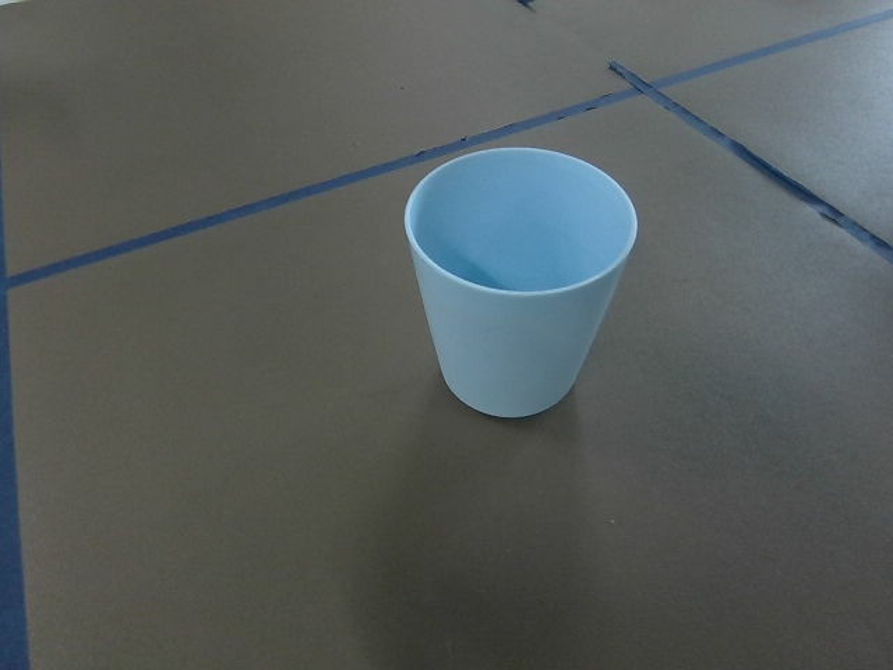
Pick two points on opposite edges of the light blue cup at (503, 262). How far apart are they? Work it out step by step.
Real span ≈ 9.8 cm
Endpoints: (451, 388), (550, 151)
Span in the image = √((550 − 451)² + (388 − 151)²) = 257 px
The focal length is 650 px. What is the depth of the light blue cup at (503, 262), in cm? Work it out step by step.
Depth = focal length × real span ÷ span in the image = 650 × 9.8 ÷ 257 = 24.8 cm
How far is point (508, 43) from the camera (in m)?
0.48
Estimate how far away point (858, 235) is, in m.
0.33
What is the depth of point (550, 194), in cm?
24.8
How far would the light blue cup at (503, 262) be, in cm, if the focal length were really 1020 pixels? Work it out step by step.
Depth = focal length × real span ÷ span in the image = 1020 × 9.8 ÷ 257 = 38.9 cm
